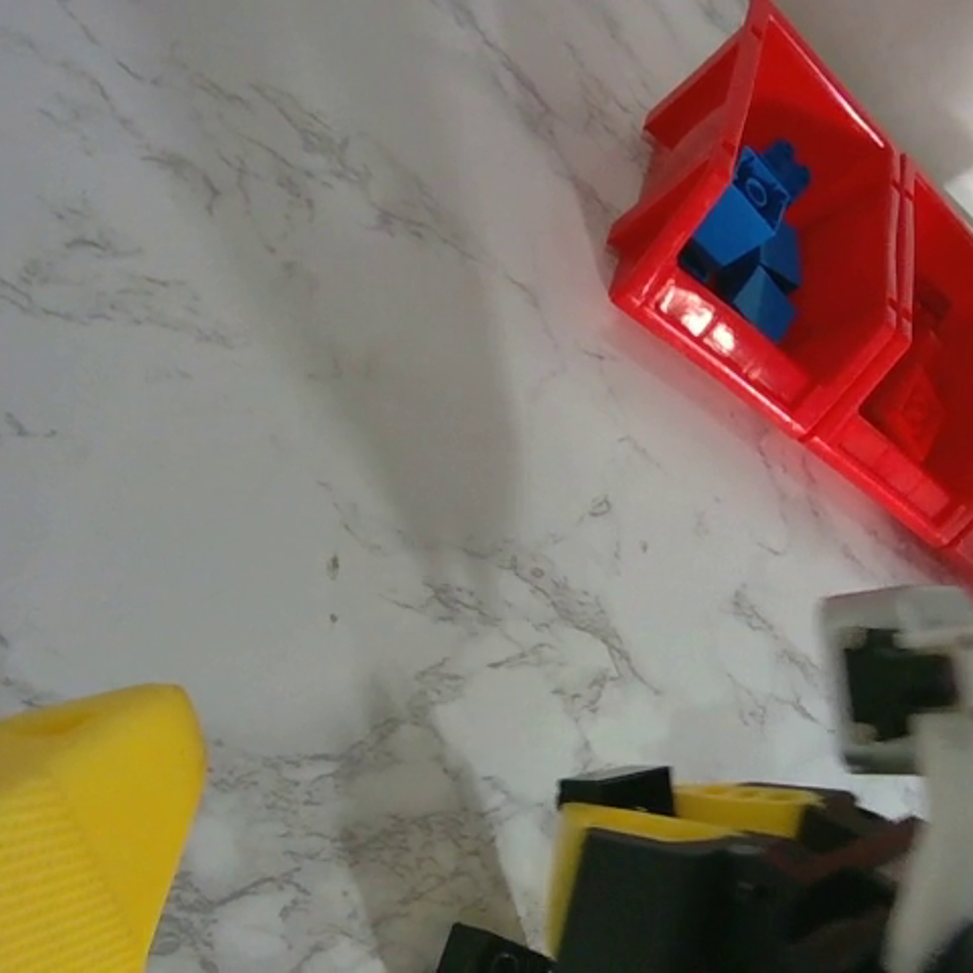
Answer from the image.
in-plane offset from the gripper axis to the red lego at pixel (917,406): Right 16.8 cm, down 10.0 cm.
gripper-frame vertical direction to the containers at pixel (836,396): Down.
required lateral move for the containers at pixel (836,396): Right.
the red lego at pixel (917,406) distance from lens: 42.3 cm.
